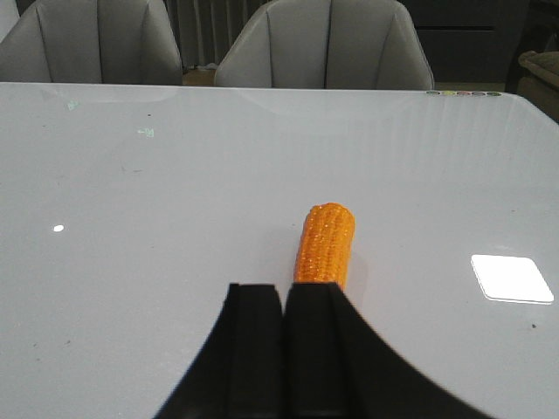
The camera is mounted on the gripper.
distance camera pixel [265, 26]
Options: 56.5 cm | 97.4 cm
97.4 cm
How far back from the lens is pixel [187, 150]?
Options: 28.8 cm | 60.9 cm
60.9 cm
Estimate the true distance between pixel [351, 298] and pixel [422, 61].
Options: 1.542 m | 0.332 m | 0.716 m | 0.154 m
0.716 m
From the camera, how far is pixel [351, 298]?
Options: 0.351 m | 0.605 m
0.351 m
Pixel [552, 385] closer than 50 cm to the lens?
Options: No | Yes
Yes
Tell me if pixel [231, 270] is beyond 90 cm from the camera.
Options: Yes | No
No
